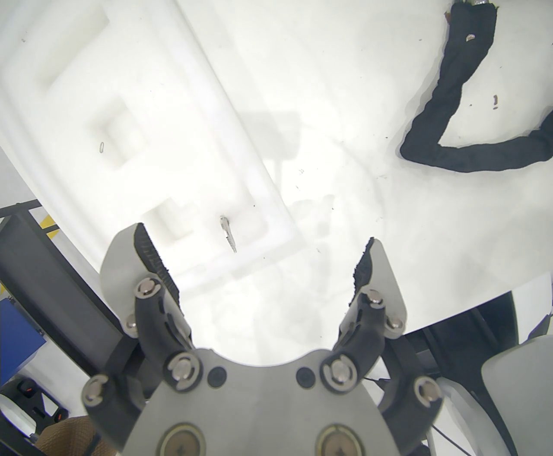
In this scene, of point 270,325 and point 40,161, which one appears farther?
point 270,325

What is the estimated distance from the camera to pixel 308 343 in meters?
0.278

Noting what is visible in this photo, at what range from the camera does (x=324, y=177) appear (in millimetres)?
201

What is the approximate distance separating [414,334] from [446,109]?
0.666 m

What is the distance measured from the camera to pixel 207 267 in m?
0.211

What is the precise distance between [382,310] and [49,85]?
0.309 metres

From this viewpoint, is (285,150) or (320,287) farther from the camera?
(320,287)

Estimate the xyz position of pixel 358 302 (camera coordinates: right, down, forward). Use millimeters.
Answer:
(40, 30, 86)

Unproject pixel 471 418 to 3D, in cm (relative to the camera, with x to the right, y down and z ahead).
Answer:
(32.8, 29.4, 27.8)

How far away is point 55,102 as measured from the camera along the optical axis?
0.172 m

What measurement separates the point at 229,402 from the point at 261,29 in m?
0.244

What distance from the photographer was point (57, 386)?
1721 millimetres

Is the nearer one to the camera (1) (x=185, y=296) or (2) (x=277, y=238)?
(2) (x=277, y=238)

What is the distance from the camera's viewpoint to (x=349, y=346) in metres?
0.068

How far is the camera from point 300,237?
226 millimetres

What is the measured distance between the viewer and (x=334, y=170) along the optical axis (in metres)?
0.198

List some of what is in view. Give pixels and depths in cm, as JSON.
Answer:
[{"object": "white foam tray", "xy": [128, 128], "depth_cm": 17.6}, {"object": "small silver key", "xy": [229, 235], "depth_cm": 19.0}, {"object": "lock", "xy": [427, 137], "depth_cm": 16.0}]

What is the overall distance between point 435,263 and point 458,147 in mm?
119
